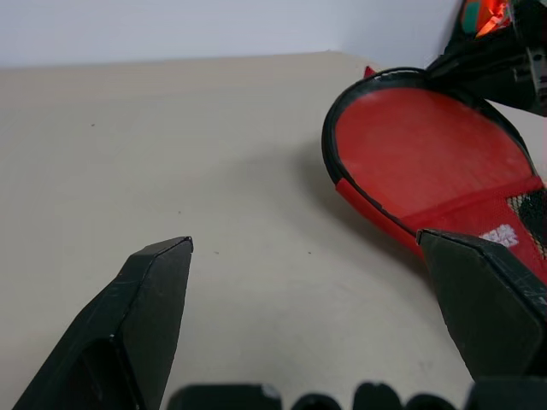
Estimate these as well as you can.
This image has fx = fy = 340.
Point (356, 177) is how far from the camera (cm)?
23.9cm
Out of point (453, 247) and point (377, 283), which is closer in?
point (453, 247)
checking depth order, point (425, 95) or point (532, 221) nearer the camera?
point (532, 221)
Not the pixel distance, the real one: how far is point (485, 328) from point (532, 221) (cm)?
22.8cm
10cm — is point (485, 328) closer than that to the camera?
yes
